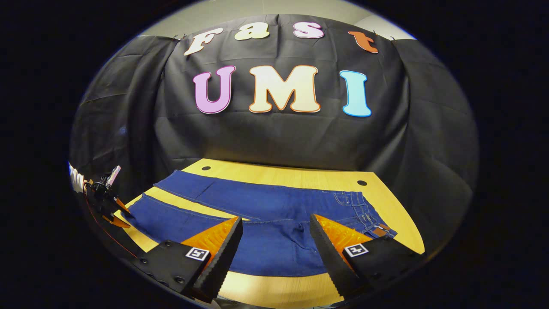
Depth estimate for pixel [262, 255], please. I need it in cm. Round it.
about 24 centimeters
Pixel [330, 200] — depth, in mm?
about 470 millimeters
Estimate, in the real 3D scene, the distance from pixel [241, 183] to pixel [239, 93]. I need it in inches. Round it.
about 21 inches
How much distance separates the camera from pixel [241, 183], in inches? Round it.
about 22 inches
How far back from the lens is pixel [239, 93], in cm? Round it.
about 66 centimeters
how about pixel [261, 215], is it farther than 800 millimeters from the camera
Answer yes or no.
no
